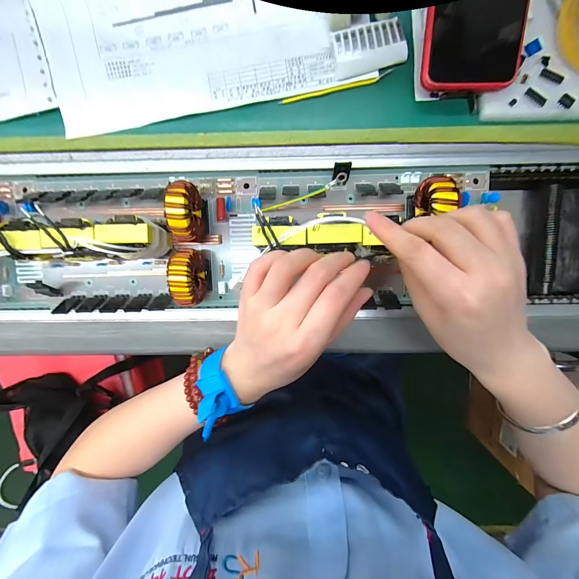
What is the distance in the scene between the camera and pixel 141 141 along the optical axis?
26.0 centimetres

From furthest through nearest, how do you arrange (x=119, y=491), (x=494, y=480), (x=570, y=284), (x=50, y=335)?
1. (x=494, y=480)
2. (x=570, y=284)
3. (x=50, y=335)
4. (x=119, y=491)

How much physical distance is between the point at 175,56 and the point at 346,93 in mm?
161

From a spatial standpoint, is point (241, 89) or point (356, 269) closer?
point (356, 269)

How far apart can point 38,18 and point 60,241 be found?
20.6 centimetres

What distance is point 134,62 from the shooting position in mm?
255

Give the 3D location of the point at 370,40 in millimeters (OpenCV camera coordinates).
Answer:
(69, -213, 239)

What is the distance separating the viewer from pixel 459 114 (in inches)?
9.96

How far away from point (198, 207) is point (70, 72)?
0.166 m

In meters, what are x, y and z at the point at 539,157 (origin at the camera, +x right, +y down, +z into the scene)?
(0.240, -0.127, 0.269)

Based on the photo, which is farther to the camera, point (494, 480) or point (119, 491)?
point (494, 480)

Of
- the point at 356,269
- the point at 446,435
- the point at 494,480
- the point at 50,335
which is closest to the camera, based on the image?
the point at 356,269

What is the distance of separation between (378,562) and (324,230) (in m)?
0.235

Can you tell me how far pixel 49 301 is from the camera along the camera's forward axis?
0.296m

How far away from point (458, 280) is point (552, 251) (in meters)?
0.295

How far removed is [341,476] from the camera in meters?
0.234

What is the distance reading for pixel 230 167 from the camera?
272mm

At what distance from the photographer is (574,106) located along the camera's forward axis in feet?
0.788

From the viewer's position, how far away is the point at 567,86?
0.240 m

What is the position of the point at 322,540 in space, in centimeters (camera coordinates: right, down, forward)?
(2.3, 17.3, 19.3)

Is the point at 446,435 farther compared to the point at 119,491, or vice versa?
the point at 446,435

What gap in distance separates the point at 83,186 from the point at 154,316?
0.487 ft

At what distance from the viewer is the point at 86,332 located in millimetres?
284
